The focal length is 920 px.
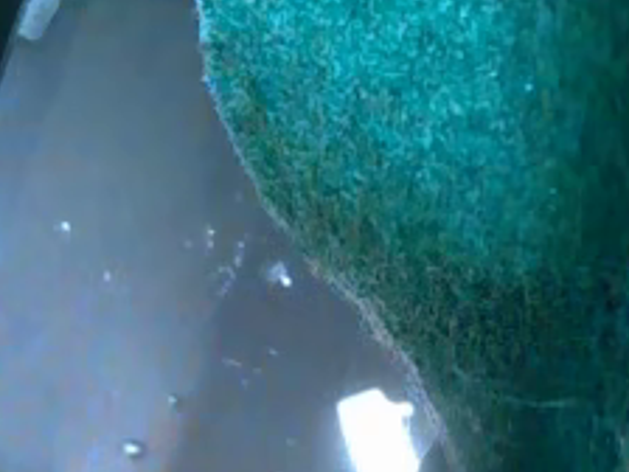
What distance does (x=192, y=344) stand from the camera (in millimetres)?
276

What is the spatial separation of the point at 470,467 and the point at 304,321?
19.3 cm

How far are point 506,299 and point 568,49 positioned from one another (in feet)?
0.062

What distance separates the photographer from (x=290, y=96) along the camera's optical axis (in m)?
0.068

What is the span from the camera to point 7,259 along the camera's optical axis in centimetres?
28.8

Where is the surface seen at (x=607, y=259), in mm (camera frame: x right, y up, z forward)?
(21, -2, 63)

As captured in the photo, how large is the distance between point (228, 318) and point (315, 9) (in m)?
0.211

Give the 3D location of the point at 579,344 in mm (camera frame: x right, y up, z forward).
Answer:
(19, -8, 66)

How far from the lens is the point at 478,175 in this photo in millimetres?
64

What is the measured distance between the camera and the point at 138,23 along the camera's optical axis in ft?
0.870

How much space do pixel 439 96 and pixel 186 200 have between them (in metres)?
0.210

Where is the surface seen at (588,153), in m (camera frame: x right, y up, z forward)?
(0.019, 0.006, 0.061)

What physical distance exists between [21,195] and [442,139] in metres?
0.236

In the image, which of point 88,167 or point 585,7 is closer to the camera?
point 585,7

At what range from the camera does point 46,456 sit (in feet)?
0.970

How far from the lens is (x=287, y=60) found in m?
0.067

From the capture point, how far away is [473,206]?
0.065 m

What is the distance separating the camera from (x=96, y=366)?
286 mm
